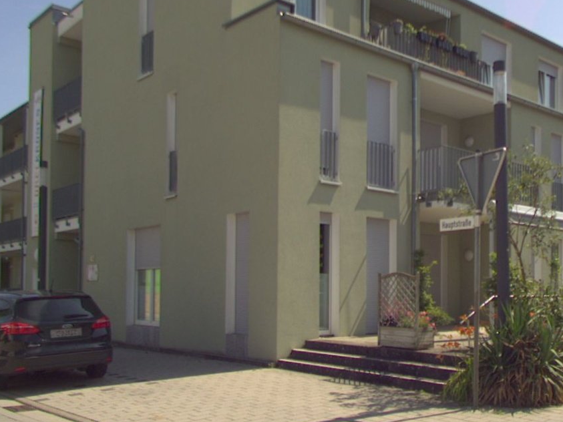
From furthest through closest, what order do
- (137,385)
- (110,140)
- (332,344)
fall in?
(110,140), (332,344), (137,385)

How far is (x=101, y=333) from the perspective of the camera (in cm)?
1073

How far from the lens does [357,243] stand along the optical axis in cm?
1322

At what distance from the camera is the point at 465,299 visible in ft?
57.4

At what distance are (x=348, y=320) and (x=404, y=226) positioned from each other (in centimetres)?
251

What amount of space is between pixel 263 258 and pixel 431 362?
3934 millimetres

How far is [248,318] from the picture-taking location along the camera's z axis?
41.6ft

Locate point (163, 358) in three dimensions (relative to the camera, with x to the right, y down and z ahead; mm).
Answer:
(-2519, 3111, 14573)

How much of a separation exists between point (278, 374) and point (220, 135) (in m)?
5.09

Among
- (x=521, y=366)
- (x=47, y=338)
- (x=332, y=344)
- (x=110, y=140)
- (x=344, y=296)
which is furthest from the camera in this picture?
(x=110, y=140)

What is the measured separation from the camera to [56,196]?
70.6 ft

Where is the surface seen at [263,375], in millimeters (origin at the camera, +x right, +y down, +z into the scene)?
(-302, 2737, 11344)

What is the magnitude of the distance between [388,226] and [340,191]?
1617mm

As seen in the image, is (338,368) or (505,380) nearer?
(505,380)

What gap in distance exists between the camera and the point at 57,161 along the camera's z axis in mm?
22288

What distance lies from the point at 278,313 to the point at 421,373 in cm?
330

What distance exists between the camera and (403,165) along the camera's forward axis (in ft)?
46.8

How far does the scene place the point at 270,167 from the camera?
12473mm

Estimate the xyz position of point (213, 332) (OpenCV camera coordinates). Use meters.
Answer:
(-1.36, 2.39, 13.61)

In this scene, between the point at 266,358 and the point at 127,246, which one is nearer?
the point at 266,358

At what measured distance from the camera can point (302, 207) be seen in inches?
492

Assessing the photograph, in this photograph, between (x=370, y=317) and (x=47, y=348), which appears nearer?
(x=47, y=348)

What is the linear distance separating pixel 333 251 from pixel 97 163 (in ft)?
28.4
